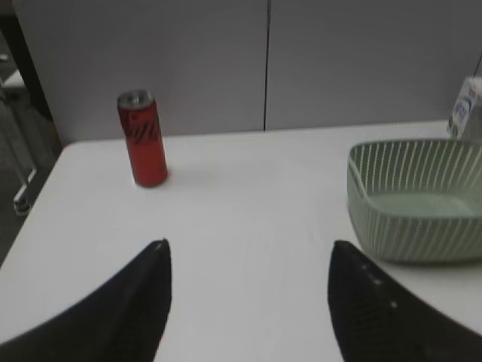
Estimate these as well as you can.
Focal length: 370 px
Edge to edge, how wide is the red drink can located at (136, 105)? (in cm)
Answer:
5.2 cm
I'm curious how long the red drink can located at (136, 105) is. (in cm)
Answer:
15.1 cm
